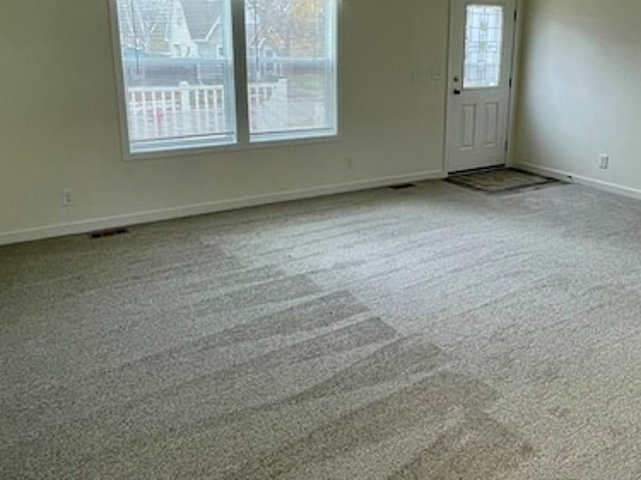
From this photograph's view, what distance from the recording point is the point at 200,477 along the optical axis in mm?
2060

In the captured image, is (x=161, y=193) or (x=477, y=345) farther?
(x=161, y=193)

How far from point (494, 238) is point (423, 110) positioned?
1.96 m

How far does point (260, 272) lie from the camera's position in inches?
144

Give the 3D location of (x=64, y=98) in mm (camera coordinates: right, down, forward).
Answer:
(-1845, -1047, 4083)

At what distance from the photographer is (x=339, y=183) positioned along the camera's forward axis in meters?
5.35

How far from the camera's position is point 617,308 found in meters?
3.04

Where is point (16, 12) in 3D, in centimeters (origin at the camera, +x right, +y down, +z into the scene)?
(-206, -156, 378)

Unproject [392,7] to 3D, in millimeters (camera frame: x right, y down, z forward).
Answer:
(689, -2232, 4998)

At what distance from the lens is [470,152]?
237 inches

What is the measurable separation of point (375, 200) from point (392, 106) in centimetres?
101

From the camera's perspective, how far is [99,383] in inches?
103

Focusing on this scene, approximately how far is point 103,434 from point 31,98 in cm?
272

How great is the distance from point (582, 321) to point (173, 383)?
2.08 metres

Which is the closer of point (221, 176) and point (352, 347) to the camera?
point (352, 347)

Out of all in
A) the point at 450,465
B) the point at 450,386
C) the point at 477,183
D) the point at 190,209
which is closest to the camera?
the point at 450,465

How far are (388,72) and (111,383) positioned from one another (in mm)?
3788

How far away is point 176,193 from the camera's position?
15.4ft

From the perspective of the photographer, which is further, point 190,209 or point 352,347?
point 190,209

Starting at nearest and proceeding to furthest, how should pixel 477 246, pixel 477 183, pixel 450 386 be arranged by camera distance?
pixel 450 386, pixel 477 246, pixel 477 183

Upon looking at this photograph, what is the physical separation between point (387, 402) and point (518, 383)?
599mm

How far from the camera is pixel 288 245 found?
4115 mm

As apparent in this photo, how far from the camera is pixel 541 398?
235 cm
